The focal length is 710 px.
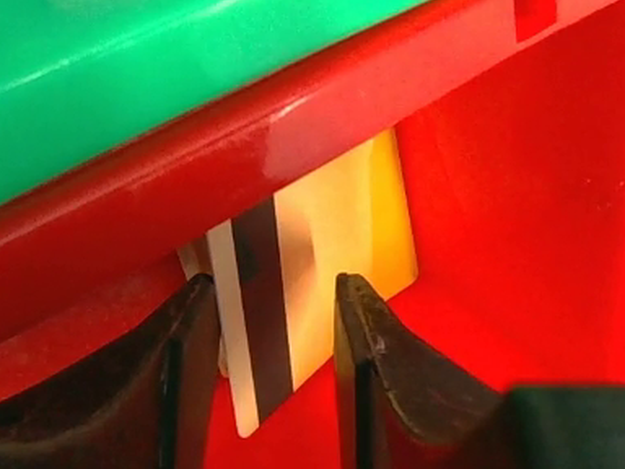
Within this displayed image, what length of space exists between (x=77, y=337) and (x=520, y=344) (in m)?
0.102

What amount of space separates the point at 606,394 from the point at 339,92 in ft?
0.141

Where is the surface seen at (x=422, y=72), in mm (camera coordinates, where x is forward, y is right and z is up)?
(74, 12, 17)

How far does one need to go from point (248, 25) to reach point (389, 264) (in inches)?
5.21

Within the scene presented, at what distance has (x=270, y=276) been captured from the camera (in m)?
0.160

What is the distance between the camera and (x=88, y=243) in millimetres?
61

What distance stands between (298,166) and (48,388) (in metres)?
0.042

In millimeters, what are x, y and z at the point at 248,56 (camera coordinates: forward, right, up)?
(64, -6, 16)

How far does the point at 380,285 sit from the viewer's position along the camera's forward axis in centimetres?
19.2

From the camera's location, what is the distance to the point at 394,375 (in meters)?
0.087

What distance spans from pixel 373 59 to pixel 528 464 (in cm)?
4.7

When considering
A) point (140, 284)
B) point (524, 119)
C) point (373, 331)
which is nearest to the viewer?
point (373, 331)

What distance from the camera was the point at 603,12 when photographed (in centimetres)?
10.1

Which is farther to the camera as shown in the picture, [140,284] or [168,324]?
[140,284]

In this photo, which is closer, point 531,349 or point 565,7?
point 565,7

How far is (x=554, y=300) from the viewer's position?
14.9cm

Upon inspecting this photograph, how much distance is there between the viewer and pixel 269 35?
64 millimetres

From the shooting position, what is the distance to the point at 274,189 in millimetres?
71

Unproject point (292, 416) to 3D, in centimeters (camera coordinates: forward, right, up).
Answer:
(18.0, -0.5, -4.6)

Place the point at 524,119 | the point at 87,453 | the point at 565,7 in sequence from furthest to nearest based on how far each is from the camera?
the point at 524,119 → the point at 565,7 → the point at 87,453

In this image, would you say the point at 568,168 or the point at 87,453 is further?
the point at 568,168

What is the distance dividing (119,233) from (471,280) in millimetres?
125

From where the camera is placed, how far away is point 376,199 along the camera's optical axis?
0.176 meters
